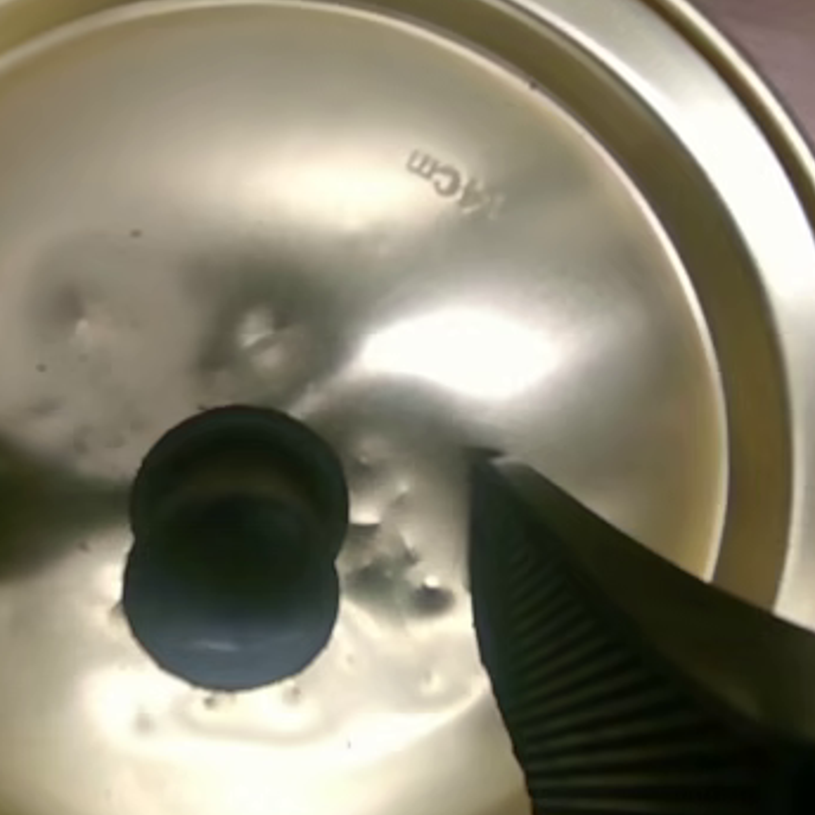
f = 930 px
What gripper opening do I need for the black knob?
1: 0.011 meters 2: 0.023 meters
2
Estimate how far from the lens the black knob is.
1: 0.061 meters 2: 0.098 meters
2
